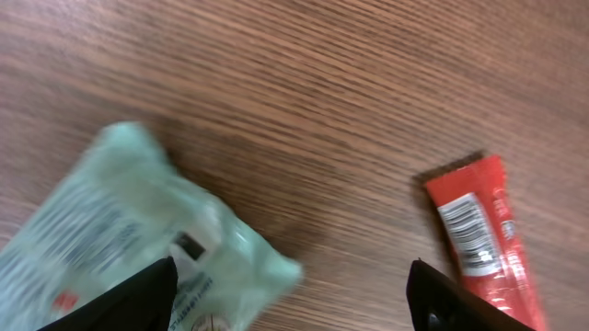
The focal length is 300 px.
[request] From the wrist cam's point of view, where is the red packet relative to the gripper's aim, horizontally and vertically in inches?
[reply] 2.8 to the right, 0.4 up
[request] How far is the red packet from where the picture was taken in inches?
[reply] 4.8
